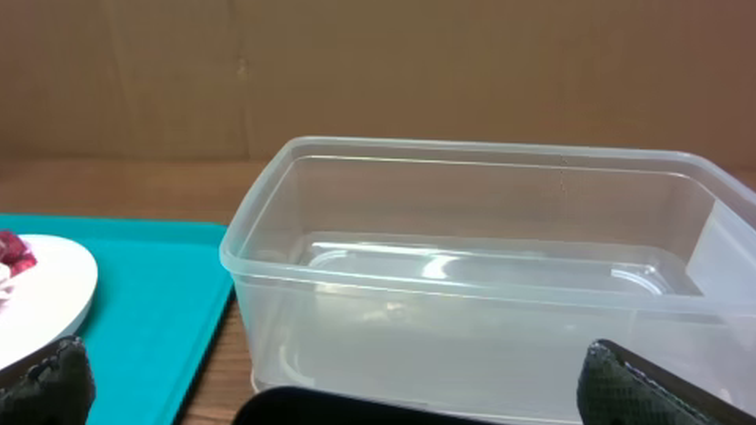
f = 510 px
<question>Is the teal tray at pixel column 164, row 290 left or right of the gripper, and by how much?
(A) 136mm left (B) 136mm right</question>
<answer>A</answer>
<question>How far should the end effector advance along its axis to be level with the teal tray?
(A) 261mm (B) 478mm (C) 142mm</question>
<answer>A</answer>
